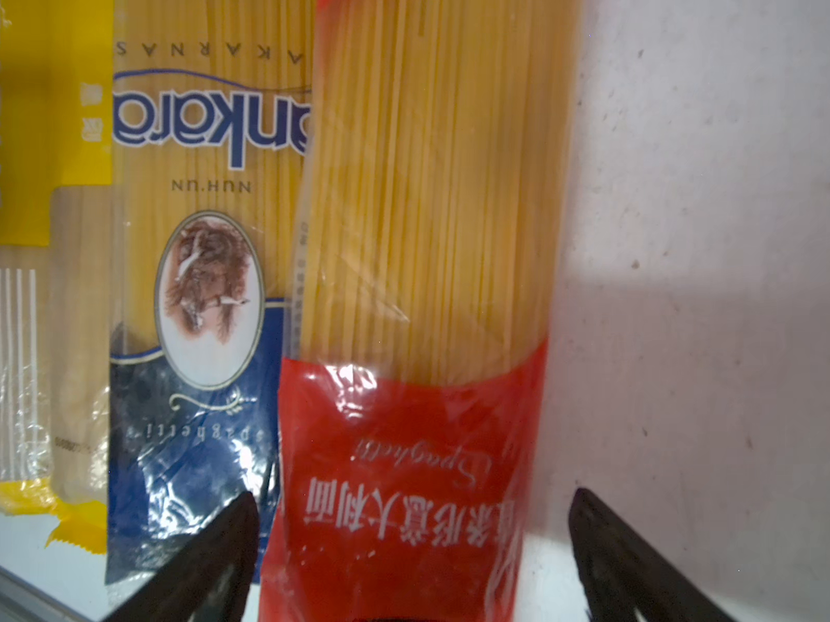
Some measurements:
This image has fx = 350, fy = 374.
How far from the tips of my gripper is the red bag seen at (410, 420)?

0.022 m

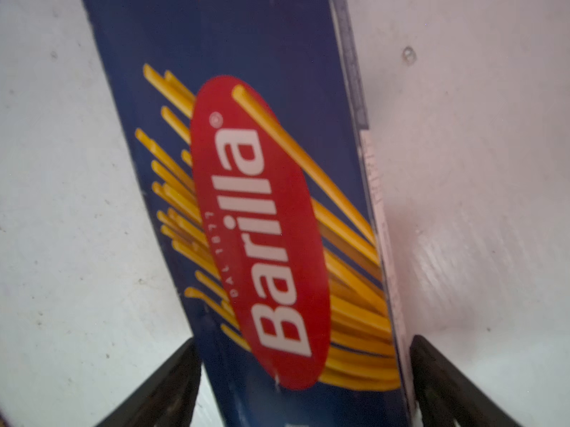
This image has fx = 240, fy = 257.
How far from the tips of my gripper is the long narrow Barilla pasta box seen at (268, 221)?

0.058 m

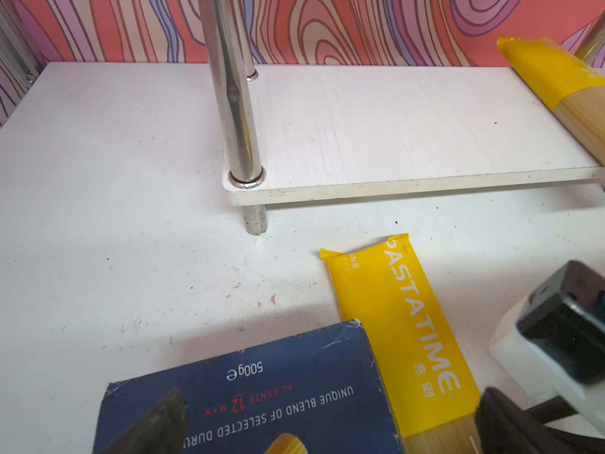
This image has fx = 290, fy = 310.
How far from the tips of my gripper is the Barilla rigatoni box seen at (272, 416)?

0.068 m

